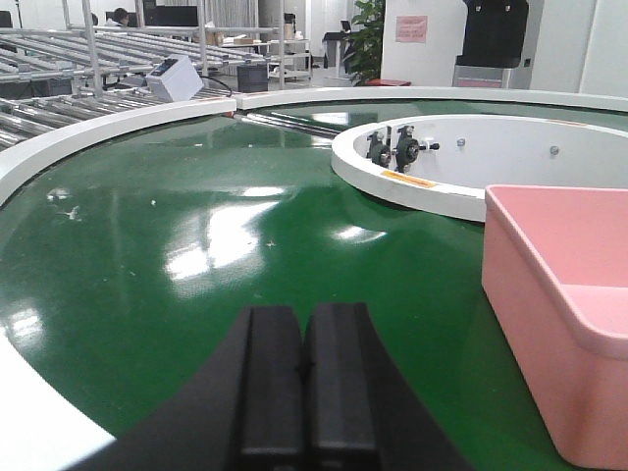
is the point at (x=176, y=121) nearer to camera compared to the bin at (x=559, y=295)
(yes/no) No
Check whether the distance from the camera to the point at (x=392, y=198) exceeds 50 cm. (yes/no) Yes
